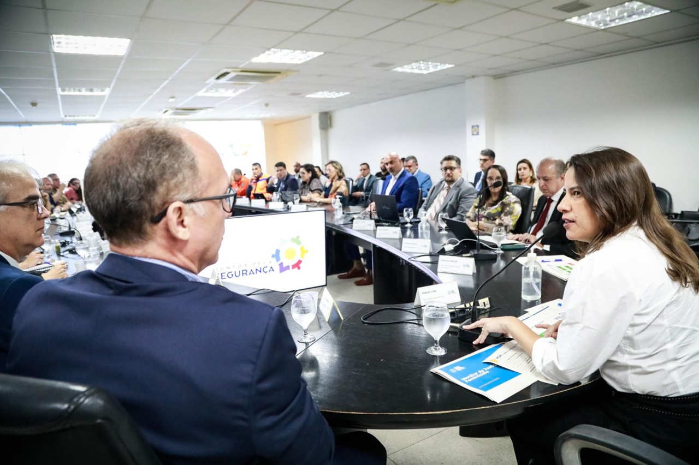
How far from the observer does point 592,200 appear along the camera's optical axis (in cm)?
125

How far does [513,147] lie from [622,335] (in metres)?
6.87

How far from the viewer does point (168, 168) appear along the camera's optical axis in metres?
0.77

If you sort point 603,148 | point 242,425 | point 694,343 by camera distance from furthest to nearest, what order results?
point 603,148
point 694,343
point 242,425

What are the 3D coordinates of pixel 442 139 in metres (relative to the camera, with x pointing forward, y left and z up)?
(8.54, -1.87, 1.87)

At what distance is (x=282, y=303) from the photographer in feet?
5.64

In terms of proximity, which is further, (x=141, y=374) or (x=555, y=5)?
(x=555, y=5)

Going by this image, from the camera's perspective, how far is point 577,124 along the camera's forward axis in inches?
250

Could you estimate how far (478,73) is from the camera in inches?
274

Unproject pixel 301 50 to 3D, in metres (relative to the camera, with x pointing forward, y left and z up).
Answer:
(4.97, 0.56, 2.12)

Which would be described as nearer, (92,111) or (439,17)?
(439,17)

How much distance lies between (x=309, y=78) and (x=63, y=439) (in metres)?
6.90

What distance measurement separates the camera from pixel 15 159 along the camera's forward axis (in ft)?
5.77

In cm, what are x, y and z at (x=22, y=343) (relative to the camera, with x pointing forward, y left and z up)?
(70, 54, -18)

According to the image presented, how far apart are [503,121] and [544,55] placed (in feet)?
5.67

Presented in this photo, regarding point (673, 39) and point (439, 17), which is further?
point (673, 39)

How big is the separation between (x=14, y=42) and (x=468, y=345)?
4.92 m

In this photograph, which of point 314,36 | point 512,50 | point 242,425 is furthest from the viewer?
point 512,50

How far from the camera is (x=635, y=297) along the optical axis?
1.03 metres

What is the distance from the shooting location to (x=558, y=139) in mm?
6617

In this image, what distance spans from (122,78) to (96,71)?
1.73ft

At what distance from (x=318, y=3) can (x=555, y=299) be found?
3.01 m

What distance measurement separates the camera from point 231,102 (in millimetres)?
8953
